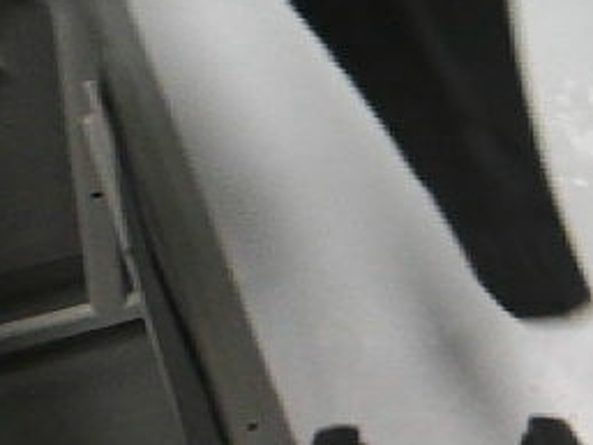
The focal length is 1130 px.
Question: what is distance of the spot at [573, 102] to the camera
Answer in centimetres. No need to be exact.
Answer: around 31 centimetres

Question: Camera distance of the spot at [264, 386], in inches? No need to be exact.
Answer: around 14 inches

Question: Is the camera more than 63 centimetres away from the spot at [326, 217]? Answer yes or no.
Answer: no

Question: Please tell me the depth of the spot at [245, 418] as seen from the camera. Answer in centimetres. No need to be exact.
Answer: around 34 centimetres

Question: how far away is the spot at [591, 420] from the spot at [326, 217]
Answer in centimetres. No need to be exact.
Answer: around 11 centimetres

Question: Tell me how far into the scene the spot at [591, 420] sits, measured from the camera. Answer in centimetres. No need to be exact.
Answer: around 28 centimetres

